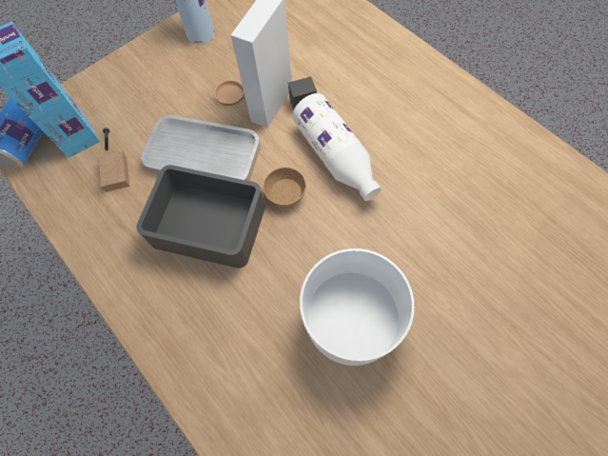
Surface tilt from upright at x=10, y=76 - 0°
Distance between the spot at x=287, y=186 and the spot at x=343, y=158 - 10 cm
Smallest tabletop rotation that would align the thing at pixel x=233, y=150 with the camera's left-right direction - 14°
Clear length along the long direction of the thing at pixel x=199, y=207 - 14 cm
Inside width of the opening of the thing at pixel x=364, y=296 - 13 cm
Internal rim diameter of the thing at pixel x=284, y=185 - 6 cm
